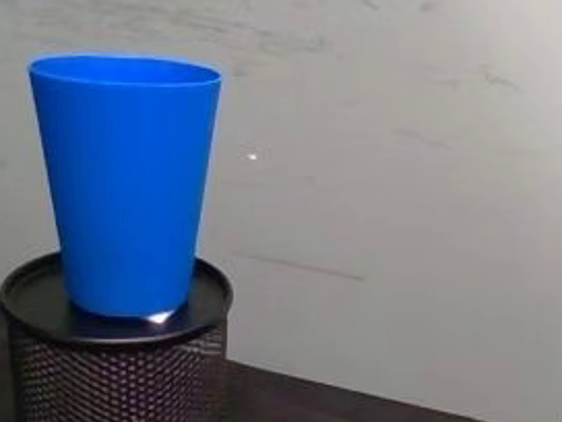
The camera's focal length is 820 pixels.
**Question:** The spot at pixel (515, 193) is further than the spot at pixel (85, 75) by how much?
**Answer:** ~34.4 cm.

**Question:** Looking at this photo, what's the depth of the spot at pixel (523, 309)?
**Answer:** ~66.6 cm.

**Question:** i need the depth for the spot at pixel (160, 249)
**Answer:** ~27.5 cm.

